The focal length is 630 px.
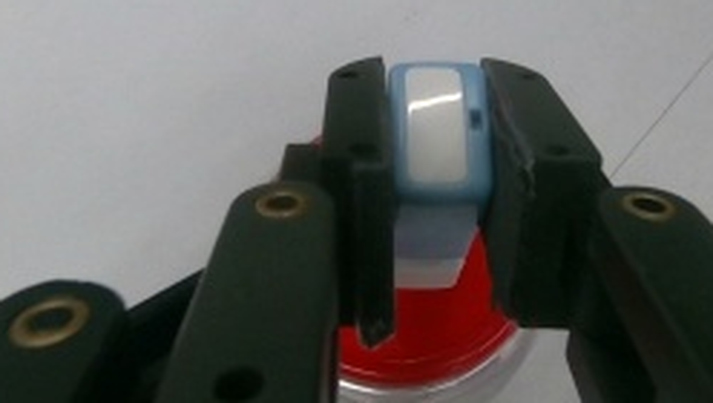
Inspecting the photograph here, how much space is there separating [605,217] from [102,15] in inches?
8.10

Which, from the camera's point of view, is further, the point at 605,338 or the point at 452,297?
the point at 452,297

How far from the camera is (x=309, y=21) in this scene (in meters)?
0.22

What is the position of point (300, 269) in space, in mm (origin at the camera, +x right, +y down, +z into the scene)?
(-6, 7, 68)

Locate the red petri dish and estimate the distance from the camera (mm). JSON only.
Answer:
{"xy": [426, 358], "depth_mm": 150}

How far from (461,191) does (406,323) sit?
6.6 centimetres

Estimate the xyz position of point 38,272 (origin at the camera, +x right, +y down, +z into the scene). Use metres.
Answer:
(-0.091, 0.020, 0.184)

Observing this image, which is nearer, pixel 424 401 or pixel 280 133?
pixel 424 401

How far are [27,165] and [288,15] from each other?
98 millimetres

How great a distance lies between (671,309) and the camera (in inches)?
2.38

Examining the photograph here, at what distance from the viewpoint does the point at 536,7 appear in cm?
21.1

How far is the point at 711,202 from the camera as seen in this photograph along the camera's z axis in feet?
0.57

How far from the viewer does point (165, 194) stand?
0.629ft

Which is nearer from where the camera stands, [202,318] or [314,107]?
[202,318]

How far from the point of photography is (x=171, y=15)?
0.22 m

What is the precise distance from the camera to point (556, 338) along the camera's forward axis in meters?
0.16

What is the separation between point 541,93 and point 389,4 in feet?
0.43

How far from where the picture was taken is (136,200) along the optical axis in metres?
0.19

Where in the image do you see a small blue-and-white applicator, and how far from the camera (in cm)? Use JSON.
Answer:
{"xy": [438, 136], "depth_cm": 10.0}
